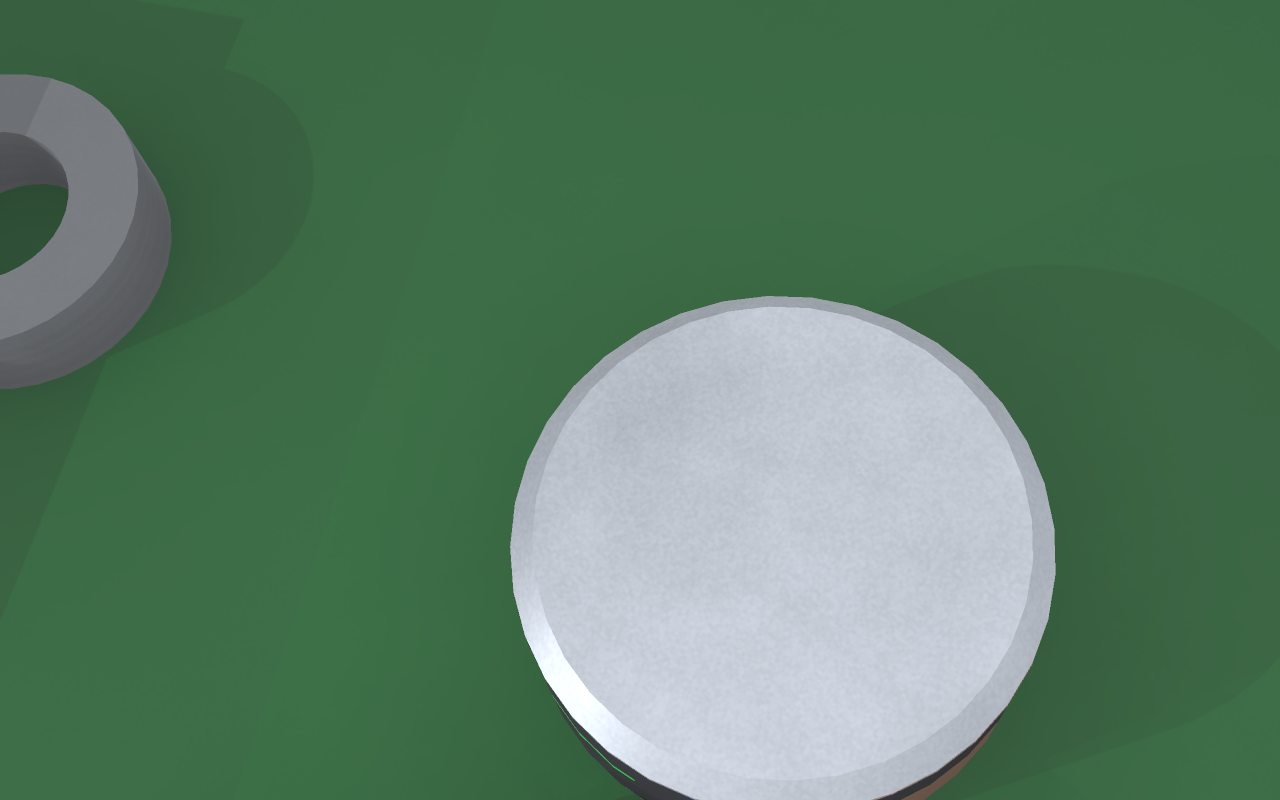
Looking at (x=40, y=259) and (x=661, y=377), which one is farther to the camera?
(x=40, y=259)

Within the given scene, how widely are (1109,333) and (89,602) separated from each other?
19.1 cm

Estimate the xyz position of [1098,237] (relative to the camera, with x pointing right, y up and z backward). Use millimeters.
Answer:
(86, 31, -309)

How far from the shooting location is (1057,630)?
27.9 centimetres

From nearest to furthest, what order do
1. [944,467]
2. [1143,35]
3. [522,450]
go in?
1. [944,467]
2. [522,450]
3. [1143,35]

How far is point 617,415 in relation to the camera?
26.2cm

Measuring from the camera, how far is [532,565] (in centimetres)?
25.3

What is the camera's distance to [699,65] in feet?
1.083

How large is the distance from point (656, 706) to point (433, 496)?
72 millimetres

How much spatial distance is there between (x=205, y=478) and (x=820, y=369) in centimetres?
11.7

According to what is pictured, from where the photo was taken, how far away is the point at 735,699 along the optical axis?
243mm

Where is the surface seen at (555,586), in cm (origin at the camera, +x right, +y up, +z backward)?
(-1.3, -2.9, -25.2)

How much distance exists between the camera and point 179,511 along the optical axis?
0.980 feet

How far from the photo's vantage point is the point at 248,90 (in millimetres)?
335

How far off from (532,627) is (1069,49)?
164mm

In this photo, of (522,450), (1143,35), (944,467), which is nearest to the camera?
(944,467)

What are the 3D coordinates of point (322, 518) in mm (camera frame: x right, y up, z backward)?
(-57, -21, -296)

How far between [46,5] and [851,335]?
0.194m

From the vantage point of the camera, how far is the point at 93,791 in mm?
279

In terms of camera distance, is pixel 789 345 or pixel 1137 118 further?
pixel 1137 118

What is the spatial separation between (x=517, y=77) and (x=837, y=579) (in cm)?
13.6

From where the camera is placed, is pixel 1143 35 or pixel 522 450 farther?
pixel 1143 35

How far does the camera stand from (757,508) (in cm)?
25.4
